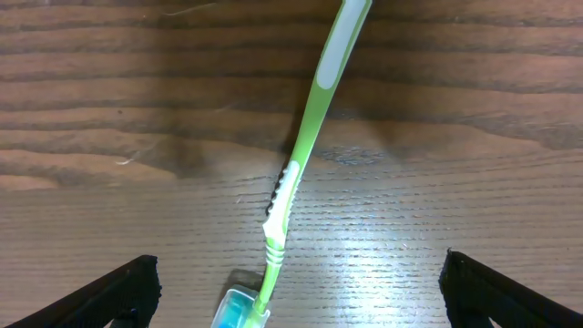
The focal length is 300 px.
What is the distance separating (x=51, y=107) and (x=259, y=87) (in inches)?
3.73

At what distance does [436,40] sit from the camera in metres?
0.114

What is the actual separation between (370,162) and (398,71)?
0.039m

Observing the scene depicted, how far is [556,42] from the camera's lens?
0.112m

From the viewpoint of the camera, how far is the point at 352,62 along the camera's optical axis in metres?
0.119

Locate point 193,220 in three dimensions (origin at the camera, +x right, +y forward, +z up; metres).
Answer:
(-0.048, 0.142, -0.027)

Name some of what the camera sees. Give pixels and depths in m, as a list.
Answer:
- green toothbrush (296,178): 0.124 m

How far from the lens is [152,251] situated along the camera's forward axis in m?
0.149

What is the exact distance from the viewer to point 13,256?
15.5 centimetres

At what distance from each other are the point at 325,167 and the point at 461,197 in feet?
0.204

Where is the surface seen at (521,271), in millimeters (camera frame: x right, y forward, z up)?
(108, 139, -51)

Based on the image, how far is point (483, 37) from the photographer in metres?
0.113

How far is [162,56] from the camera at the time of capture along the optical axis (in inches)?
4.82

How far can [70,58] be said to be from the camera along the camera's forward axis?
0.125 m

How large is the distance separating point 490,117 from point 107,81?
0.163m

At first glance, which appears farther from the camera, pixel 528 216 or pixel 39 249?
pixel 39 249

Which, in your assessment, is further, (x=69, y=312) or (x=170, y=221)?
(x=170, y=221)

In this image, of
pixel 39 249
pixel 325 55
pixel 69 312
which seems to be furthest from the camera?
pixel 39 249
